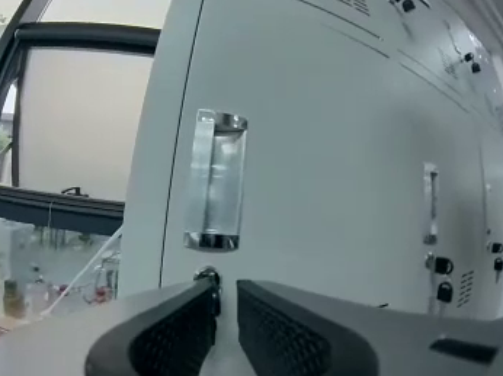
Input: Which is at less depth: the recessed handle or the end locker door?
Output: recessed handle
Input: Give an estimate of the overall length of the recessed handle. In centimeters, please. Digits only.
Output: 11.0
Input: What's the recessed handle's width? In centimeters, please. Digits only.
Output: 4.3
